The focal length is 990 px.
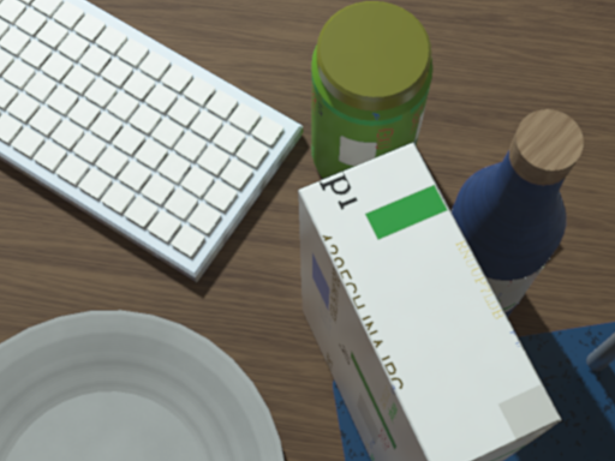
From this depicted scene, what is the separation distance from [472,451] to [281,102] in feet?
1.161

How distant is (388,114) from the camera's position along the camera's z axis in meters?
0.565

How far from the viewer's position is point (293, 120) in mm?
700

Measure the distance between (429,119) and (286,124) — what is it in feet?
0.336

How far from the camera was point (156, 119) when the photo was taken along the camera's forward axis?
2.238ft

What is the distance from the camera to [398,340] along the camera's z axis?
0.433 metres

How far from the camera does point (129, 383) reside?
630mm

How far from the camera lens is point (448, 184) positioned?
2.241ft

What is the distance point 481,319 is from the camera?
0.436 m

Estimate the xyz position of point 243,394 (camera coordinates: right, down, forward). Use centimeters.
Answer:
(-4.0, 10.2, 61.4)

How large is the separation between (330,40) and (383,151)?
83mm

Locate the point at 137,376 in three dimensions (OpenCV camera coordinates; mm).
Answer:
(-108, 93, 630)

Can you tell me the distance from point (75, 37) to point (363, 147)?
24.1 centimetres

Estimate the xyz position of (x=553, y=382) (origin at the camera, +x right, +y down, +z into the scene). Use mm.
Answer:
(158, 98, 634)

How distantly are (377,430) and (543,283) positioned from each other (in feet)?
0.618

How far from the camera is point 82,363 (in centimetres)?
63.0

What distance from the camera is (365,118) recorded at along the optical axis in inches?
22.27
